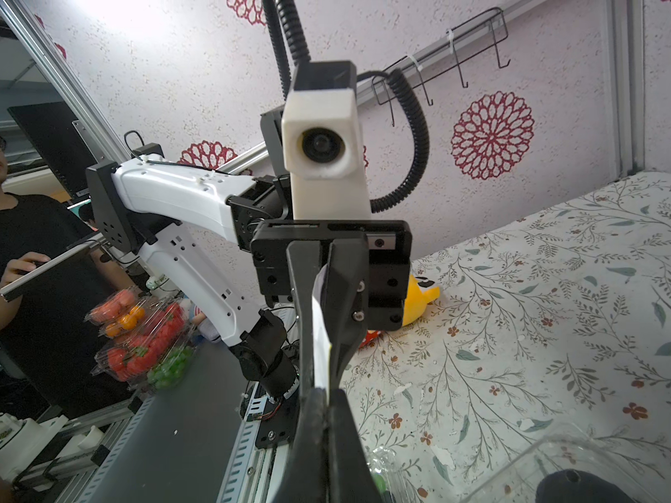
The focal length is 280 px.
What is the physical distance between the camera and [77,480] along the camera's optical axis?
0.591m

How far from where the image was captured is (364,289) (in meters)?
0.142

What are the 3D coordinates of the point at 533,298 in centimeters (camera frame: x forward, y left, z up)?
(45.4, -31.1, -6.9)

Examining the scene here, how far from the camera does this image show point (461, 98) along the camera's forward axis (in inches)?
23.38

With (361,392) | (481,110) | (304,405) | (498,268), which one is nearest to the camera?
(304,405)

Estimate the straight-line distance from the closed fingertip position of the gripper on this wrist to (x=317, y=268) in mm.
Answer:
64

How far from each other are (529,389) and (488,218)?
1.467ft

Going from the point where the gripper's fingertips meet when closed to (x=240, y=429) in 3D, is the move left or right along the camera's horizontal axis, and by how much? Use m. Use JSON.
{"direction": "left", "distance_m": 0.169}

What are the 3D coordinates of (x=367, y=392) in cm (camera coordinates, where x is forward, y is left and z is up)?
(44.9, -5.0, -20.8)

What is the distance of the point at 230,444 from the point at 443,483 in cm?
35.4

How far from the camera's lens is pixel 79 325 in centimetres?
80.4

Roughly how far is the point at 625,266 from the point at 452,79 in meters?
0.424

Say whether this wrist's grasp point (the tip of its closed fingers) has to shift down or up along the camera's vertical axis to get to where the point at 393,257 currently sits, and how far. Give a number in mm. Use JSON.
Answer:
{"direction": "up", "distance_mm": 46}

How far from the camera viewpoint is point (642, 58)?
523 mm

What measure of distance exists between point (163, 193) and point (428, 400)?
1.384 feet

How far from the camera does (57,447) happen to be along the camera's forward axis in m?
0.727

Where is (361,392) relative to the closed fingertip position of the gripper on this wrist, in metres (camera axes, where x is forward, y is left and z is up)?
(0.359, -0.043, -0.161)

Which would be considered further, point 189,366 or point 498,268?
point 189,366

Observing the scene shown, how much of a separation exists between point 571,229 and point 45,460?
129.6cm

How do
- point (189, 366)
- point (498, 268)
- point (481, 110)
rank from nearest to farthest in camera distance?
1. point (498, 268)
2. point (481, 110)
3. point (189, 366)

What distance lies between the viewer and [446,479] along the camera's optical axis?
0.318 m

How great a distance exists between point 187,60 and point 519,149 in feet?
2.443

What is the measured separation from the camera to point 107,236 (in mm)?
382

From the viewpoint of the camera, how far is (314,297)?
0.420ft

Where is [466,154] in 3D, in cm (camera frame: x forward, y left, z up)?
(64.3, -29.7, 20.7)

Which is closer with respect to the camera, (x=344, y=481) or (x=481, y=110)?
(x=344, y=481)

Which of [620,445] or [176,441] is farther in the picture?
[176,441]
